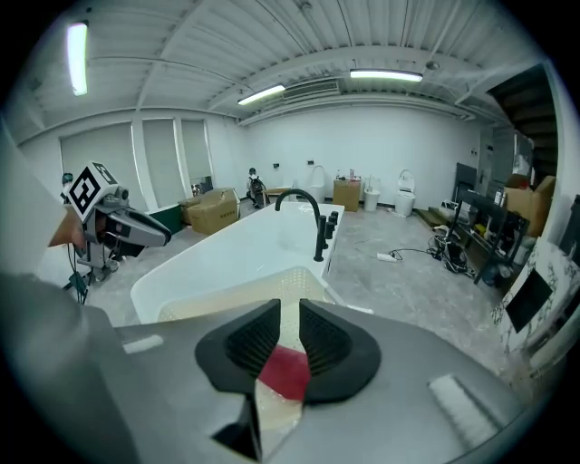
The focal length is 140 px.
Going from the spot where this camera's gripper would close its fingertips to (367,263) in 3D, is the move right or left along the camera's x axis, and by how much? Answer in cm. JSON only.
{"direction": "right", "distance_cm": 91.1}

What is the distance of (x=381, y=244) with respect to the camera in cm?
173.5

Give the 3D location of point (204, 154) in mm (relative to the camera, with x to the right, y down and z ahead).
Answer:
(-2427, -2250, 3314)

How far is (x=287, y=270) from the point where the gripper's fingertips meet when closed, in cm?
22.7

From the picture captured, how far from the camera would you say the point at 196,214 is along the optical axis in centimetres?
225.1

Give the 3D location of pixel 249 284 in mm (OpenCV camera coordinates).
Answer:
(-88, 120, 298)

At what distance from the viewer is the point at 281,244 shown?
2.506ft

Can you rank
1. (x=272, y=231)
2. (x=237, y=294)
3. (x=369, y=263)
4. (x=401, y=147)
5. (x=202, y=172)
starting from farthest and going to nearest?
1. (x=202, y=172)
2. (x=401, y=147)
3. (x=369, y=263)
4. (x=272, y=231)
5. (x=237, y=294)

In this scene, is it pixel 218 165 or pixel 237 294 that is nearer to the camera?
pixel 237 294

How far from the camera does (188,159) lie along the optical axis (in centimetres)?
294.5

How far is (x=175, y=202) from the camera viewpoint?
9.532ft

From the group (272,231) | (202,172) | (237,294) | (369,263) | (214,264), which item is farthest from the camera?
(202,172)

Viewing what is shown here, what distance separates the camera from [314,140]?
342.9 cm

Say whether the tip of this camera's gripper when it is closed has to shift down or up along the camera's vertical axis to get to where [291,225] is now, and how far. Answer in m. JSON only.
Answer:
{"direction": "up", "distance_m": 0.102}

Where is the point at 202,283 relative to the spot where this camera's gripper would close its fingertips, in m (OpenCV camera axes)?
(-0.353, 0.164, 0.398)

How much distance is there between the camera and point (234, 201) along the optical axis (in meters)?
2.699

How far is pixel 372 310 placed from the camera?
2.978ft

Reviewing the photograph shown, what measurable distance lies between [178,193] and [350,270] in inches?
161.00

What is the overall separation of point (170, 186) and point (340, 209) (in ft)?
12.586

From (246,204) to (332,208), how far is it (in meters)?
3.421

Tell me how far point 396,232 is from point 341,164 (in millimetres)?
2366

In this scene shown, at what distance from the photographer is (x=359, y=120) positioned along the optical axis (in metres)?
2.674

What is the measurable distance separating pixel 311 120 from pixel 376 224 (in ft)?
10.756

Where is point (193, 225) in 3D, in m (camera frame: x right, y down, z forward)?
(-1.898, -0.135, 2.440)

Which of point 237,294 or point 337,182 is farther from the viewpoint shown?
point 337,182

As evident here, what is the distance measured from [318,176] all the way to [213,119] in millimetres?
3585

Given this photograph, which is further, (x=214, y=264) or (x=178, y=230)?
(x=178, y=230)
